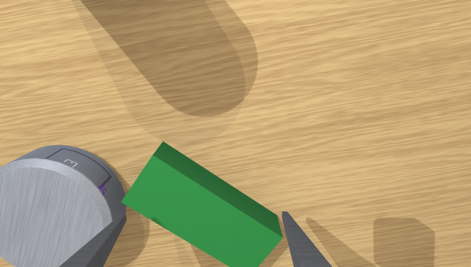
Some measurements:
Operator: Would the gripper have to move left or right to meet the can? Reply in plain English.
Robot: From the hand's current position, the can is to the left.
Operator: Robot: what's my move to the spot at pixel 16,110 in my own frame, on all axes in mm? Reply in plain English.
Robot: Along the gripper's own axes, the spot at pixel 16,110 is offset from the fingertips by 130 millimetres to the left, 50 millimetres up and 51 millimetres forward.
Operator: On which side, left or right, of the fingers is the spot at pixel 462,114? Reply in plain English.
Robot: With respect to the fingers, the spot at pixel 462,114 is located on the right.
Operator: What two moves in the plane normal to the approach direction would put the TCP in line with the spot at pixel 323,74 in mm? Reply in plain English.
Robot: For a straight-on approach to the spot at pixel 323,74, shift the end effector 76 millimetres to the right and 74 millimetres up.
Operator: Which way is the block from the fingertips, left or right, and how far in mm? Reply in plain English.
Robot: The left/right gap between the gripper fingers and the block measures 2 millimetres to the left.
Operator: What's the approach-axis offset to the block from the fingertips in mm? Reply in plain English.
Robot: In the pointing direction, the distance still to close between the jaws and the block is 21 millimetres.
